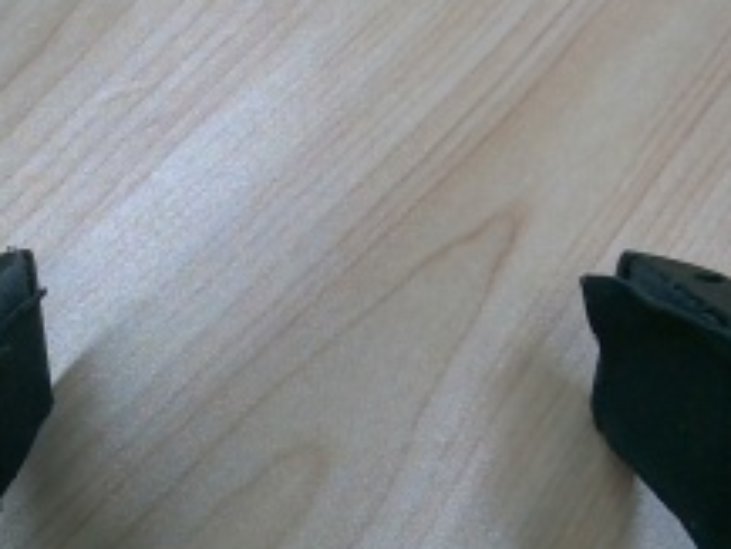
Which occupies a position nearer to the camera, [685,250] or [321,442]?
[321,442]

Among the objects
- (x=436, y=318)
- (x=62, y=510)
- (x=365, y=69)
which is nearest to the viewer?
(x=62, y=510)

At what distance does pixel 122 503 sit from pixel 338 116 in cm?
7.1

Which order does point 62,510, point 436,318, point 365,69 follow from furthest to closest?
point 365,69
point 436,318
point 62,510

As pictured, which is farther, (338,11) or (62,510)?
(338,11)

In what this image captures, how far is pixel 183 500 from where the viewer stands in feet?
0.30

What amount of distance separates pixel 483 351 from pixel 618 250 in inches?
1.13

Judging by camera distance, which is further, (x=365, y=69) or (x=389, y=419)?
(x=365, y=69)

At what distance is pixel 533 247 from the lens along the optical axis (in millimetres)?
117

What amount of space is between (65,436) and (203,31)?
0.248ft

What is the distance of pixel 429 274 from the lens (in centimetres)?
11.3

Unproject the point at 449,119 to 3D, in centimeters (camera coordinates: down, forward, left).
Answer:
(-2.6, 12.7, -1.4)

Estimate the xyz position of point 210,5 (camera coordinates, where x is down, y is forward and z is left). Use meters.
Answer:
(-0.049, 0.134, 0.029)

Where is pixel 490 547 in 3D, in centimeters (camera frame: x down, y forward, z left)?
(3.5, 9.5, -1.6)

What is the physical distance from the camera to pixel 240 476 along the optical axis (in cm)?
9.4

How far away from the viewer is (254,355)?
10.3cm

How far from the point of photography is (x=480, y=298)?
0.367 feet

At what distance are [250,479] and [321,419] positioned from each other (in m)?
0.01

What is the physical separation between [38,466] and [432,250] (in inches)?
2.56

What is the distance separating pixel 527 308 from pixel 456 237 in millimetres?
15

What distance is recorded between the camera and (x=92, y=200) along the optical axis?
0.11 metres

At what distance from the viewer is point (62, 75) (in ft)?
0.40

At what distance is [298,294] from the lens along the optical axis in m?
0.11
